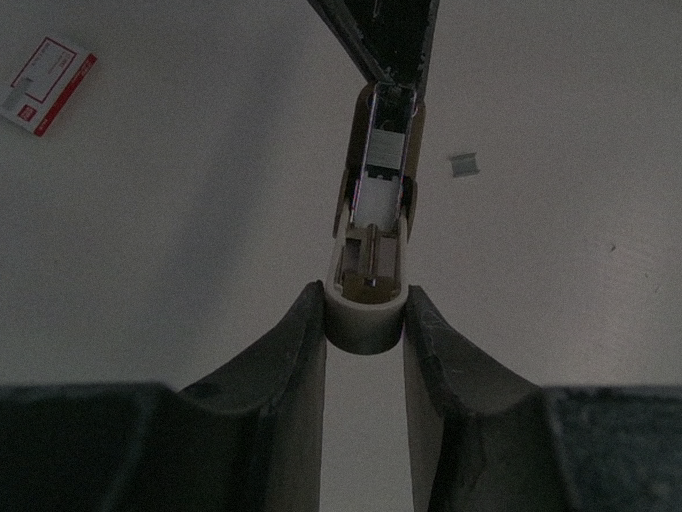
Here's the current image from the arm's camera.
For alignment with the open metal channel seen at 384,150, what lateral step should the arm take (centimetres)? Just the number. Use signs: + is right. +0.6
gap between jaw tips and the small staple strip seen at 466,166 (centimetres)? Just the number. 20.7
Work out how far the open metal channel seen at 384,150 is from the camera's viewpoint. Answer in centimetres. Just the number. 17.2
